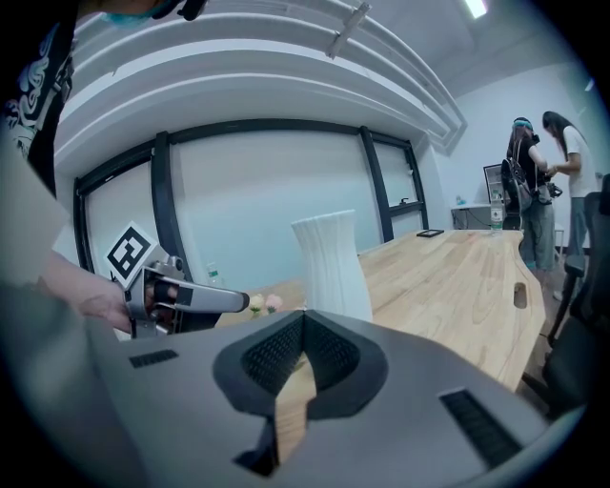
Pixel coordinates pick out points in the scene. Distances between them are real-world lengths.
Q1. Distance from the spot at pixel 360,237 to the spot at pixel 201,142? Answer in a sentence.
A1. The distance is about 149.2 cm.

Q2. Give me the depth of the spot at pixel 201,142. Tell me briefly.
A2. Depth: 76.6 cm.

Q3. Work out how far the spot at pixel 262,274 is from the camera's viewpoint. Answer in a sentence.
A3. It's about 96.1 cm away.

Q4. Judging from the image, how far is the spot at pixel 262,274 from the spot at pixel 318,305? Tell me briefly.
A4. Close to 88.5 cm.

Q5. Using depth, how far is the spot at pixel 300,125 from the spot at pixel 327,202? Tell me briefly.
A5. Looks like 67.1 cm.

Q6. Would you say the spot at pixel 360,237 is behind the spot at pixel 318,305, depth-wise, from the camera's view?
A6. yep

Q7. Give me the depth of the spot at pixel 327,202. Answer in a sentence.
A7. I'd estimate 112.8 cm.

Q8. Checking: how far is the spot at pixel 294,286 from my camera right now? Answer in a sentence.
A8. The depth is 55.2 cm.

